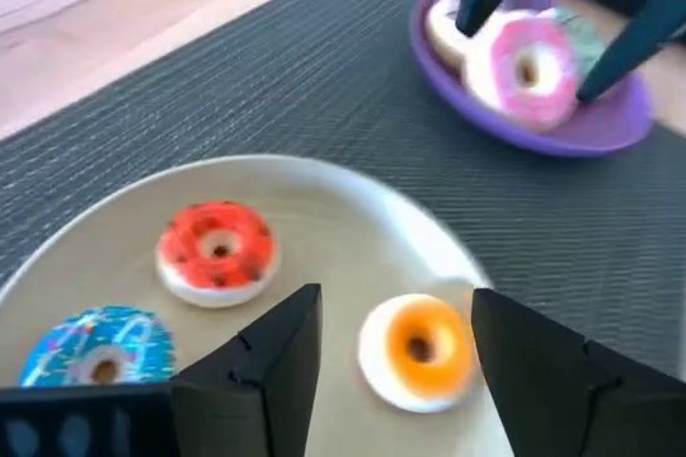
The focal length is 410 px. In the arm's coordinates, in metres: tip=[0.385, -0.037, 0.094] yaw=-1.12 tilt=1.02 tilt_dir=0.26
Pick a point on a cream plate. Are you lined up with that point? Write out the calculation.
Cream plate: pixel (336, 202)
Going straight down, the gripper lands at: (328, 396)
Gap right in the image ≈ -0.006 m
Gap up in the image ≈ 0.094 m
Image right, in the arm's axes = (cos(yaw), sin(yaw)) = (cos(-1.12), sin(-1.12)) = (0.436, -0.900)
Image up, in the arm's axes = (-sin(yaw), cos(yaw)) = (0.900, 0.436)
Move = gap right × image right + gap up × image up = -0.006 × (0.436, -0.900) + 0.094 × (0.900, 0.436) = (0.082, 0.046) m
Target = tip + move = (0.385, -0.037) + (0.082, 0.046) = (0.467, 0.009) m
Length of the move = √(0.082² + 0.046²) = 0.094 m
Lined up (within 0.02 m)? 0.094 ≥ 0.02, so no
